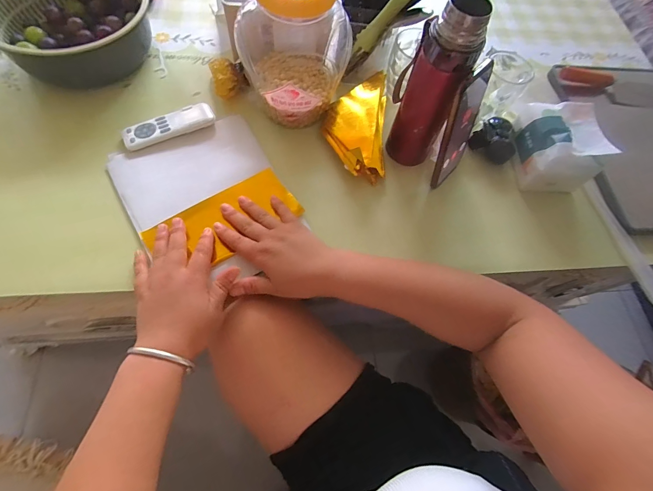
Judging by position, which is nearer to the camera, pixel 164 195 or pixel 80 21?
pixel 164 195

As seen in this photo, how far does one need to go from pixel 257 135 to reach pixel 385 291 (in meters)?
0.32

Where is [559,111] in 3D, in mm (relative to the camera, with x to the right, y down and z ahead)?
(356, -204, 496)

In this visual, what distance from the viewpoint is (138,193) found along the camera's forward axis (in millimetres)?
443

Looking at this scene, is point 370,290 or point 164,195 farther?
point 164,195

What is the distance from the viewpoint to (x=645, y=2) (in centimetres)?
96.8

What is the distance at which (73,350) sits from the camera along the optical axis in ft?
2.72

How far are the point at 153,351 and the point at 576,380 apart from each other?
37.1 cm

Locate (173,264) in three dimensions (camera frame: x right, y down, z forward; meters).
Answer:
(-0.169, 0.021, 0.370)

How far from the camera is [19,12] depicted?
20.51 inches

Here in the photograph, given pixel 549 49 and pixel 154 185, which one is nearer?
pixel 154 185

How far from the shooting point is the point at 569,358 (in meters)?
0.28

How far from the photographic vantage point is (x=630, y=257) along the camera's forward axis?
0.47 metres

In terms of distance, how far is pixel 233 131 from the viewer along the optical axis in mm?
493

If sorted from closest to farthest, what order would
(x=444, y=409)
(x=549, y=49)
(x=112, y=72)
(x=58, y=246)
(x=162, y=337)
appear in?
(x=162, y=337) < (x=58, y=246) < (x=112, y=72) < (x=549, y=49) < (x=444, y=409)

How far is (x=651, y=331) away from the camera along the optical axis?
3.190ft

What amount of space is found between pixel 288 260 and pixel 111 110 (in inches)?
15.16

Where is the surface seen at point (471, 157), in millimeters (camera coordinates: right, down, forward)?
(231, -140, 524)

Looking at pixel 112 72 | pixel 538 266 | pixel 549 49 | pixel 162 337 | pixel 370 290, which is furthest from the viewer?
pixel 549 49

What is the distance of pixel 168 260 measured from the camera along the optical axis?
14.89 inches

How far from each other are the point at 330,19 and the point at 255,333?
18.02 inches

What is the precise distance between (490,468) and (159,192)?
0.56 m

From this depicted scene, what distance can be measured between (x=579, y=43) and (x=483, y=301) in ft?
2.33
